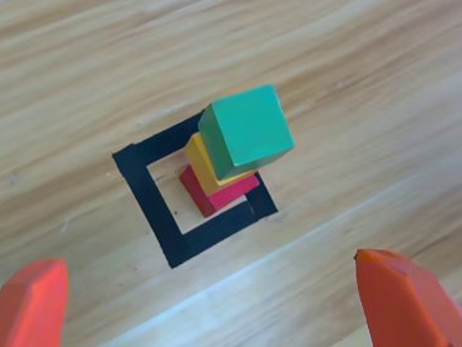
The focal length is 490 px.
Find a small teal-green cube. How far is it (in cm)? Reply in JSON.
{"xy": [247, 133], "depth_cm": 28.2}
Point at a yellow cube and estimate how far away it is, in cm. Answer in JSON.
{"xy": [197, 154], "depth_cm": 33.0}
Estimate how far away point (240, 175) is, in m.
0.325
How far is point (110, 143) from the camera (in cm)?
39.2
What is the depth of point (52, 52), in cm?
39.2
